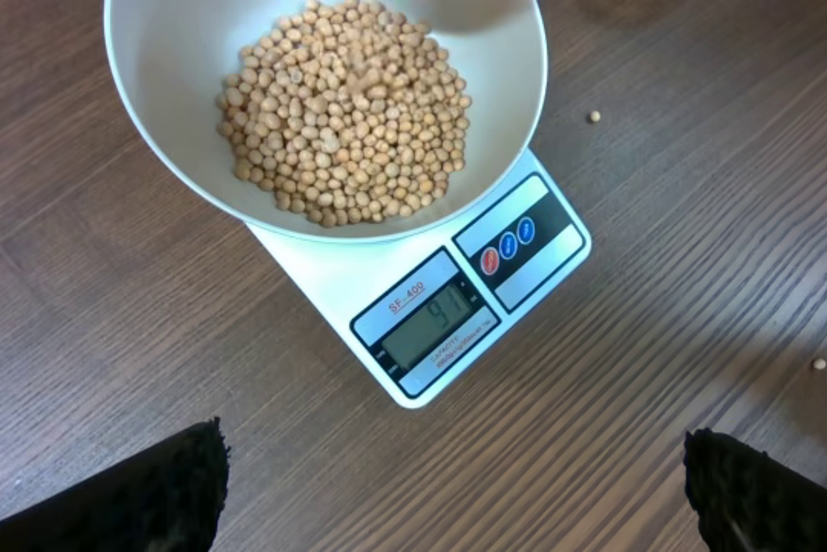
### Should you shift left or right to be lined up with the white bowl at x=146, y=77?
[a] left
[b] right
a

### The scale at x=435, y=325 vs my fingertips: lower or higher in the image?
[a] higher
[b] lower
a

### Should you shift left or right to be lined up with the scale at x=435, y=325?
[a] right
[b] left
b

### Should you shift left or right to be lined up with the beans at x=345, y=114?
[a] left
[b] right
a

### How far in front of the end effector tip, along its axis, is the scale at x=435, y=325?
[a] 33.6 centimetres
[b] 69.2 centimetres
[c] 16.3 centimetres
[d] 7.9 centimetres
c

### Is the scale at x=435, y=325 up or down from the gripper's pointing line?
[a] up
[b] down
b

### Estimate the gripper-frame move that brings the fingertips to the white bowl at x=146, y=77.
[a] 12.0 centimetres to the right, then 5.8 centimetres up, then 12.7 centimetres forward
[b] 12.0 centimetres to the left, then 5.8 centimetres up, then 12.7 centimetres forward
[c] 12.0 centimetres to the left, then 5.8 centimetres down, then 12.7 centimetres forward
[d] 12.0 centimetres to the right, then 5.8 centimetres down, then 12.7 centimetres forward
b

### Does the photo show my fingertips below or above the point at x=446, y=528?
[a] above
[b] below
a

